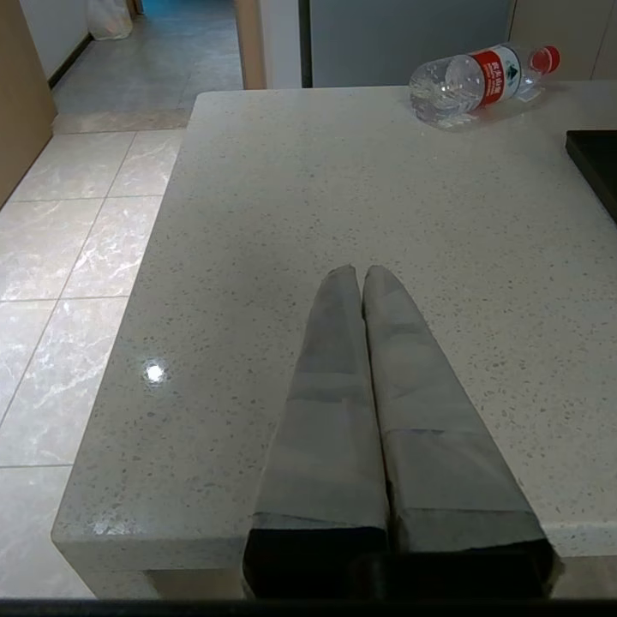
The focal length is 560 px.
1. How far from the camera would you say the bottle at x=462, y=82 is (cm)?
About 65.4 centimetres
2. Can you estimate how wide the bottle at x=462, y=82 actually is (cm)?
About 6.0 centimetres
